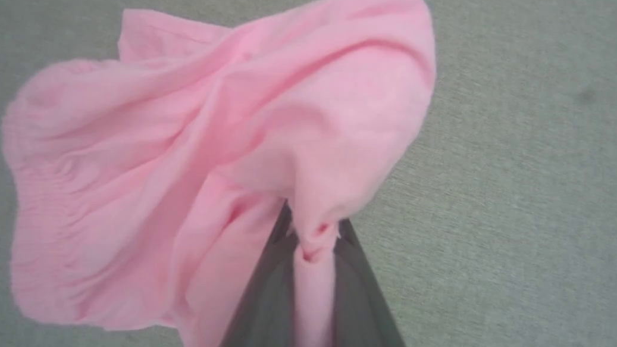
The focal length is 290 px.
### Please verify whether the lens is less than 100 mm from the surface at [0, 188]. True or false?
False.

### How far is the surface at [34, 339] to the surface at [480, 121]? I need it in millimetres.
288

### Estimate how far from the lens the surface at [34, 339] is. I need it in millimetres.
155

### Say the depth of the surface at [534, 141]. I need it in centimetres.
17.6

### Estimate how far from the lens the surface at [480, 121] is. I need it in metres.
0.176

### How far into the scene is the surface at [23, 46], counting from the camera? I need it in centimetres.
17.0

